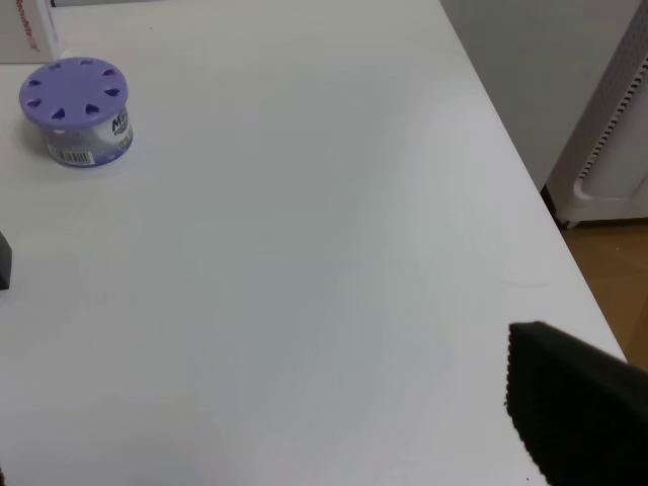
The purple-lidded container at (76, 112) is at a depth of 43.9 centimeters.
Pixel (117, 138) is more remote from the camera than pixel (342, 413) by 10.4 centimeters.
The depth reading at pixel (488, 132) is 53.2 centimeters.
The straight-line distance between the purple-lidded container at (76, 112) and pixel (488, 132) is 32.9 centimeters.
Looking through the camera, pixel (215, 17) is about 60.6 centimeters away.
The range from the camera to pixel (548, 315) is 41.8 centimeters.
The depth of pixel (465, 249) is 45.0 centimeters.
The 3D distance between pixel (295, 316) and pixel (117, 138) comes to 19.7 centimeters.
